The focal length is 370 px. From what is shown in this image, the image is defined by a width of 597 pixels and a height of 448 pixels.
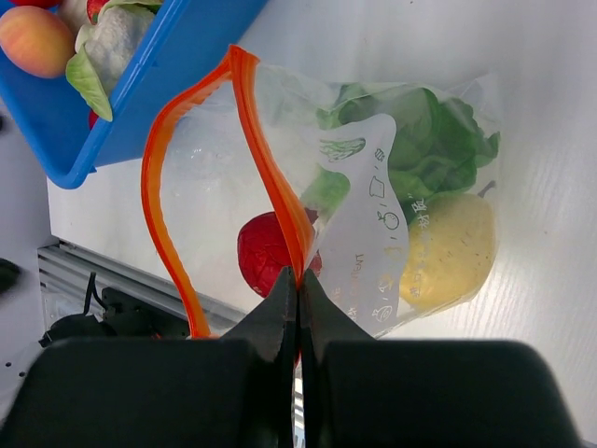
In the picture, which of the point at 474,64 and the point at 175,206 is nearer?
the point at 474,64

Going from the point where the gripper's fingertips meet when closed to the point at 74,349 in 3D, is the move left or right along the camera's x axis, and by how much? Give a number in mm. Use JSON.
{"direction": "left", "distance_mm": 20}

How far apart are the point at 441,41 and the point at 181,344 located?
1.129ft

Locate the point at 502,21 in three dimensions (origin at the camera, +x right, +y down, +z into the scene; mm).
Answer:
(157, -161, 283)

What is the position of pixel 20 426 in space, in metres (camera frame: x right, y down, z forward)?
(-0.023, 0.016, 0.030)

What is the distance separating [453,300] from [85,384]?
0.240m

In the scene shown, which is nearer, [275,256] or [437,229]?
[437,229]

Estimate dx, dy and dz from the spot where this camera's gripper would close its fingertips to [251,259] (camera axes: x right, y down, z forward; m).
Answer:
(-0.034, 0.003, 0.108)

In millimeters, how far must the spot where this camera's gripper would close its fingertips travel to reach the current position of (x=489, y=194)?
225

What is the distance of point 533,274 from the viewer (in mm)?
305

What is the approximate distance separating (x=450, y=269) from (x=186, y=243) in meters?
0.372

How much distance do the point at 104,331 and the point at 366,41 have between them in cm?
47.8

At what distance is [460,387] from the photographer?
32 millimetres

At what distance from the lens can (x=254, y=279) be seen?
258 millimetres

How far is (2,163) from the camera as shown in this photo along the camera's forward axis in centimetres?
62.1

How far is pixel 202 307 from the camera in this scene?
51.0cm

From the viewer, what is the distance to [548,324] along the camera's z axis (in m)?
0.307

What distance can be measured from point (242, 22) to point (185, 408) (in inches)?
16.36

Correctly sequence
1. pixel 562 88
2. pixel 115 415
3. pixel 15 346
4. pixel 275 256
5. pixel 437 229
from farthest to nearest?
pixel 15 346 > pixel 562 88 > pixel 275 256 > pixel 437 229 > pixel 115 415

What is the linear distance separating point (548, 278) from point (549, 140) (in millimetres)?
112

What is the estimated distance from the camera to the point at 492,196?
305mm

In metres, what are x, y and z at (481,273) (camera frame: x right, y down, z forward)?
(0.116, 0.029, 0.235)

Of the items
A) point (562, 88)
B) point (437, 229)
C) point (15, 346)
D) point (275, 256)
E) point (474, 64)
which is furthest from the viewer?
point (15, 346)

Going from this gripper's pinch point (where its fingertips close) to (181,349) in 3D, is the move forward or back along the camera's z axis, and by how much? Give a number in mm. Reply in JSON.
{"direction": "back", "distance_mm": 115}

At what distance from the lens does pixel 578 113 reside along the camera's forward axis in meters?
0.271

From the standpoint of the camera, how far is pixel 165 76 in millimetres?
348
